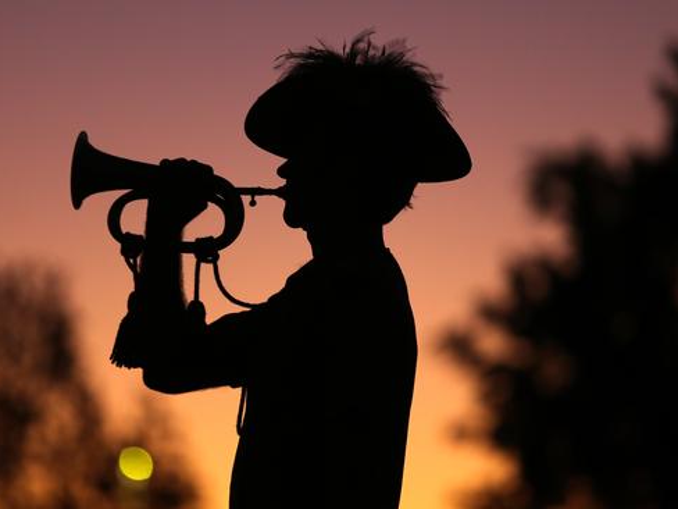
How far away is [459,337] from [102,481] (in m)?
10.3

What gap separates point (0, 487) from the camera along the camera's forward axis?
34.4 meters

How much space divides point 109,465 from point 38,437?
1.52 meters

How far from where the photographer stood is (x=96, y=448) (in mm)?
35083

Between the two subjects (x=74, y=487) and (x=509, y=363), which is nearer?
(x=509, y=363)

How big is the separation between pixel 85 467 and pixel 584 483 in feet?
38.6

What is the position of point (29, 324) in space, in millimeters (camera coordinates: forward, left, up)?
(34688, 6005, -1363)

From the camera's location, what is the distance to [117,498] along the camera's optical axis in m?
35.3

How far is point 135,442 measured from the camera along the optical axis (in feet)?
114

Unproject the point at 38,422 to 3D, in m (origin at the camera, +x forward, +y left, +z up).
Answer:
(35.28, 5.94, -3.31)

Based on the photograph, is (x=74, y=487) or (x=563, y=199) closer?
(x=563, y=199)

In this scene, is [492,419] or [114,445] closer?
[492,419]

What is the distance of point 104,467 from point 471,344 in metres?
10.4

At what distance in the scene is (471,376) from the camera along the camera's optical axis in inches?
1079

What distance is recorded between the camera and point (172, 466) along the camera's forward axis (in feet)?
113

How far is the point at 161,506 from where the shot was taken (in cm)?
3470

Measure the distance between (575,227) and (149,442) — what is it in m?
10.8

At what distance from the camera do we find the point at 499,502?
26542 millimetres

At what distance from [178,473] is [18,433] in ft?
10.6

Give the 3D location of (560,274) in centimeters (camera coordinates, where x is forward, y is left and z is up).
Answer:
(2717, -336, -31)

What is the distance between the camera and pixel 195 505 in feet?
113
